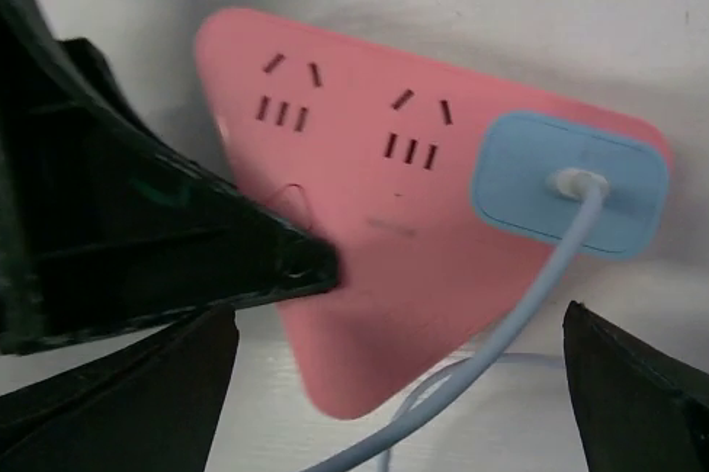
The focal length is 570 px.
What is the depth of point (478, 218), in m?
0.174
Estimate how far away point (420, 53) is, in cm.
21.8
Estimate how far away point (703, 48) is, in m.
0.190
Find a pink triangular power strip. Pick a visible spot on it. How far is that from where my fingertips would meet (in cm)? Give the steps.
Where the fingertips would meet: at (396, 320), depth ≈ 14.9 cm
Pink triangular power strip: at (352, 135), depth ≈ 18.0 cm
Forward = object depth - fingertip depth = 18.0 - 14.9 = 3.1 cm
Right of the fingertips ≈ -1.5 cm
Down from the fingertips ≈ -5.4 cm
Total distance = √(forward² + right² + down²) = √(3.1² + (-1.5)² + (-5.4)²) = 6.4 cm
